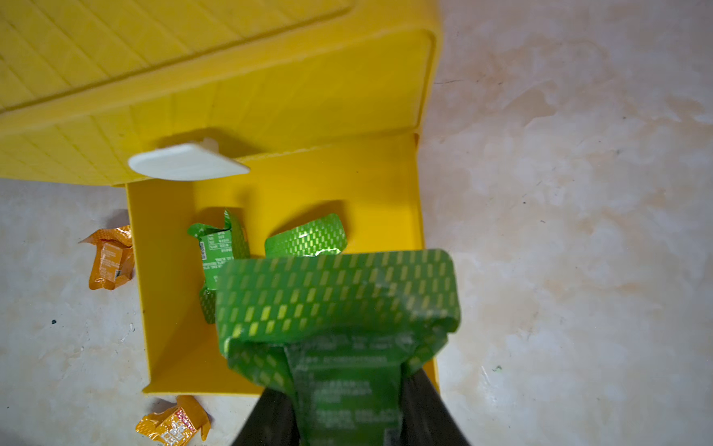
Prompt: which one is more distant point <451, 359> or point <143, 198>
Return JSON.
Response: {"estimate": "point <451, 359>"}

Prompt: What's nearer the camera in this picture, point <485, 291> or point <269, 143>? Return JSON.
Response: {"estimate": "point <269, 143>"}

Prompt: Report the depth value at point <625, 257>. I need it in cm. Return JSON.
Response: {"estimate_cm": 24.7}

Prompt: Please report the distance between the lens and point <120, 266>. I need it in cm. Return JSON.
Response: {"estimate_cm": 32.3}

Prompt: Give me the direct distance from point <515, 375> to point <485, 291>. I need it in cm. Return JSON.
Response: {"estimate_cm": 7.7}

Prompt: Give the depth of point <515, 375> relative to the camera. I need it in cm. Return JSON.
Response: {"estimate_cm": 26.6}

